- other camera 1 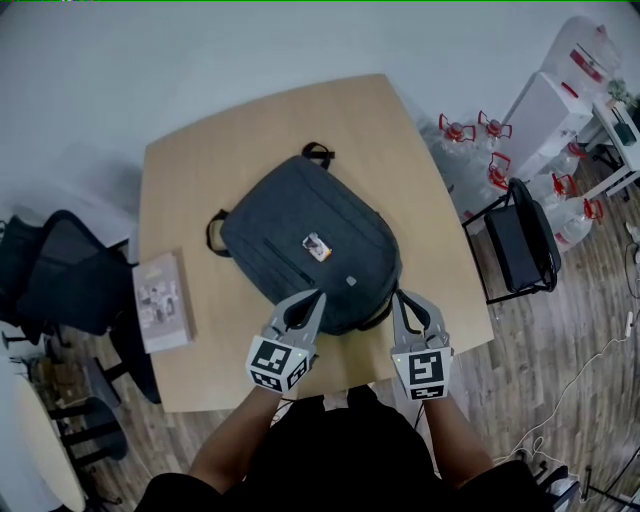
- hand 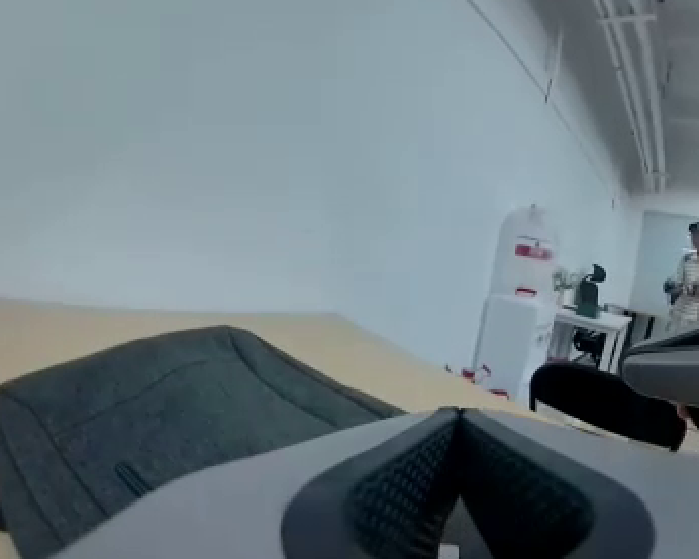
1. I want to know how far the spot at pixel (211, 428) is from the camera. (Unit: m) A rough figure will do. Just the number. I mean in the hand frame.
0.25
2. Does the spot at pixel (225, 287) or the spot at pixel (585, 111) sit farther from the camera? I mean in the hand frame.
spot at pixel (585, 111)
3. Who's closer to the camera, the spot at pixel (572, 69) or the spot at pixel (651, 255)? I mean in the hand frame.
spot at pixel (572, 69)
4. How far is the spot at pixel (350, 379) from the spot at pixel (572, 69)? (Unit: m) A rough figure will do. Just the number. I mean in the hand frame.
2.50
